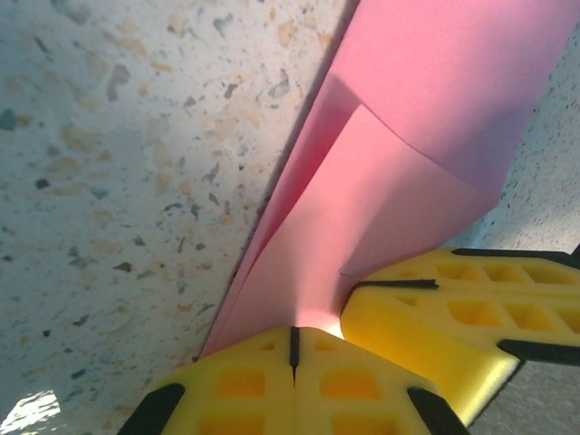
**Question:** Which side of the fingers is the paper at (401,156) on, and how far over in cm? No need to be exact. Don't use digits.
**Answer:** three centimetres right

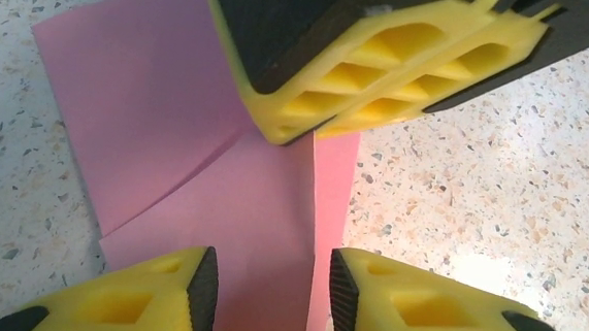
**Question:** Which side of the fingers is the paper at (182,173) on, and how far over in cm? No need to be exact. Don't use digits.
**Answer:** three centimetres left

